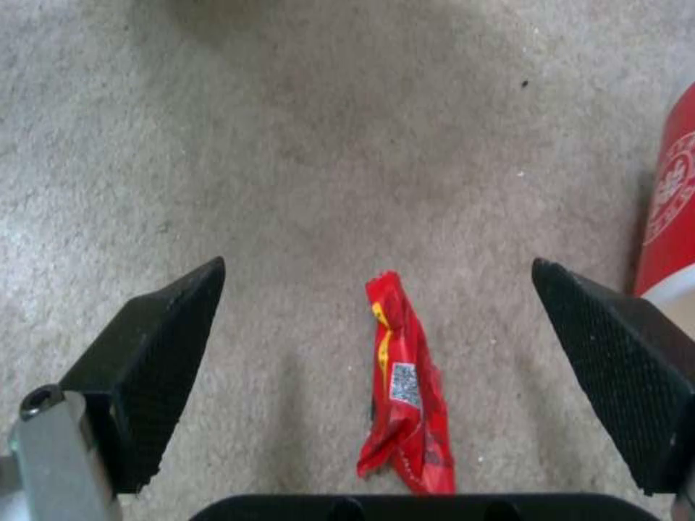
**Estimate the camera's range to the spot at pixel <486, 187>.
A) 21.2 cm B) 14.4 cm**
A)

**Estimate the camera's range to the spot at pixel <381, 396>.
A) 47.8 cm B) 14.6 cm C) 26.4 cm**
B)

**Estimate the camera's range to the spot at pixel <48, 75>.
A) 16.1 cm B) 23.1 cm**
B)

**Estimate the camera's range to the spot at pixel <469, 211>.
A) 20.4 cm B) 31.5 cm C) 13.2 cm**
A)

**Estimate the camera's range to the spot at pixel <580, 453>.
A) 74.4 cm B) 7.2 cm C) 15.7 cm D) 34.1 cm**
C)

**Estimate the camera's range to the spot at pixel <465, 483>.
A) 7.9 cm B) 53.9 cm C) 28.5 cm D) 15.0 cm**
D)

**What is the distance between the camera and the spot at pixel <504, 124>?
A) 23.2 cm B) 50.1 cm C) 10.8 cm D) 108.0 cm**
A)

